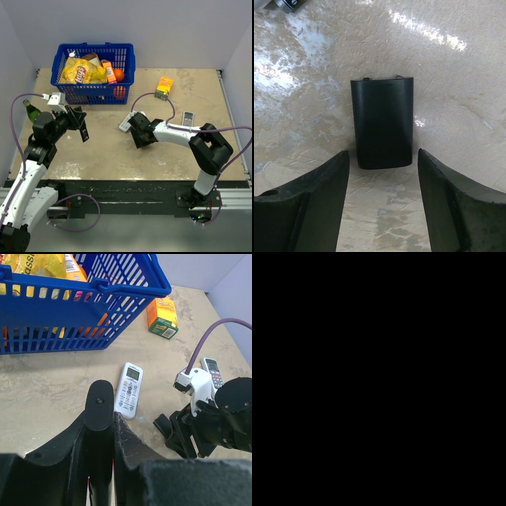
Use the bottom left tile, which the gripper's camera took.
The small screen at [133, 374] appears at a camera distance of 0.469 meters.
The distance separating the point at [210, 445] and the remote control at [128, 391] is roughly 0.184 meters.
Given the point at [94, 447] and the point at [214, 334], the farther one from the lens is the point at [214, 334].
Looking at the point at [0, 396] and the remote control at [128, 391], the one further back is the remote control at [128, 391].
